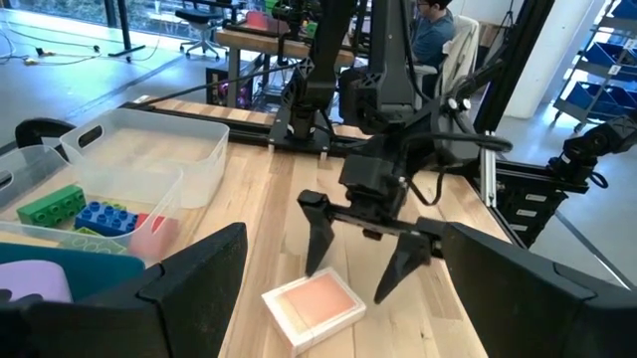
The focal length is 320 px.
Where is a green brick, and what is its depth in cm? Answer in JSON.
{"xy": [54, 208], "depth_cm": 37.9}
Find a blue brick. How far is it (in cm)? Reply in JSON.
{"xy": [111, 222], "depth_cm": 37.1}
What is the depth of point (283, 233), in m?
0.450
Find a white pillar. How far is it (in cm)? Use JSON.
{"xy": [528, 92], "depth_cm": 378.7}
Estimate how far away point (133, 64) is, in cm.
383.6
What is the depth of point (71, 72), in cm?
328.6
